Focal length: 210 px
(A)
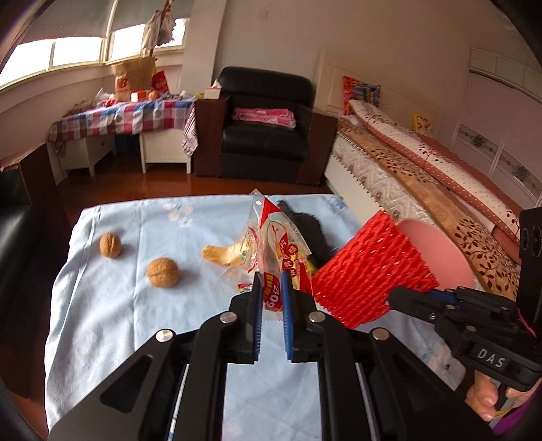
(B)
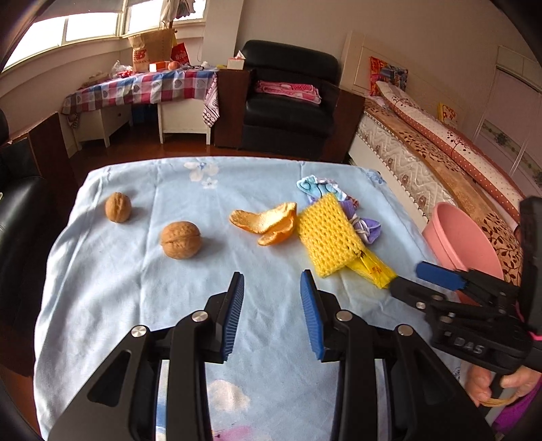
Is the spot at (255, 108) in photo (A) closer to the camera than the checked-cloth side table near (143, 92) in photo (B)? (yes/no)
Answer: no
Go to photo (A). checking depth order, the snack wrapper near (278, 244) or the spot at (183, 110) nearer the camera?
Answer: the snack wrapper near (278, 244)
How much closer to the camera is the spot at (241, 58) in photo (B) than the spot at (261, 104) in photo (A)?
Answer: 57.3 cm
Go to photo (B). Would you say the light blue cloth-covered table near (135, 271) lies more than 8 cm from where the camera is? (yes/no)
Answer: yes
